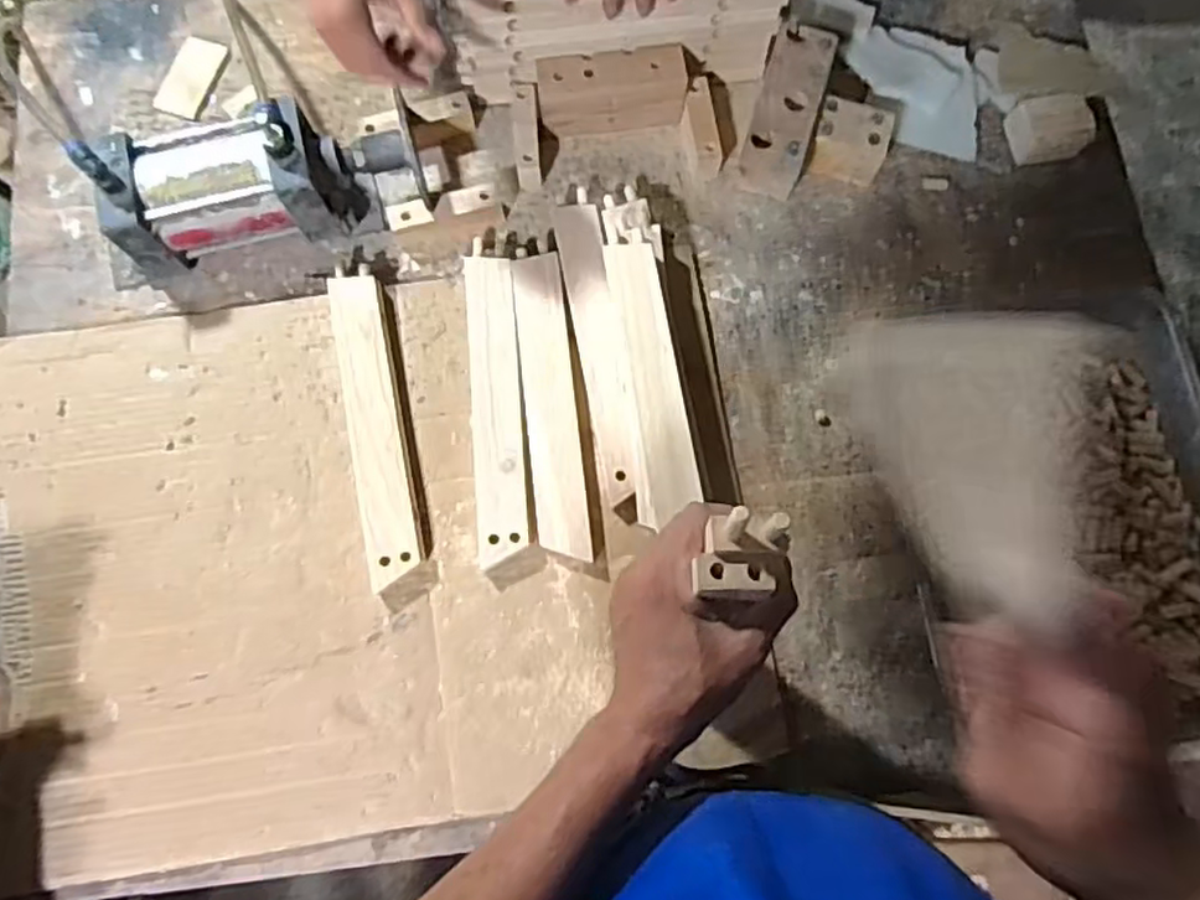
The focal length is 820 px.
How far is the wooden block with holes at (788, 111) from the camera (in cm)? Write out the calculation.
Endpoints: (809, 26), (761, 195)
Physical size ≈ 16.5 cm
Size in the image = √((809 − 761)² + (195 − 26)²) = 176 px
Distance from the camera = focal length × physical size ÷ size in the image = 820 × 16.5 ÷ 176 = 76.9 cm
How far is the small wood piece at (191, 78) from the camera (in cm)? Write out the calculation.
Endpoints: (211, 40), (173, 116)
Physical size ≈ 8.7 cm
Size in the image = √((211 − 173)² + (116 − 40)²) = 85 px
Distance from the camera = focal length × physical size ÷ size in the image = 820 × 8.7 ÷ 85 = 83.9 cm
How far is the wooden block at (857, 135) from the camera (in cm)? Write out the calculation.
Endpoints: (863, 103), (842, 182)
Physical size ≈ 8.0 cm
Size in the image = √((863 − 842)² + (182 − 103)²) = 82 px
Distance from the camera = focal length × physical size ÷ size in the image = 820 × 8.0 ÷ 82 = 80.0 cm
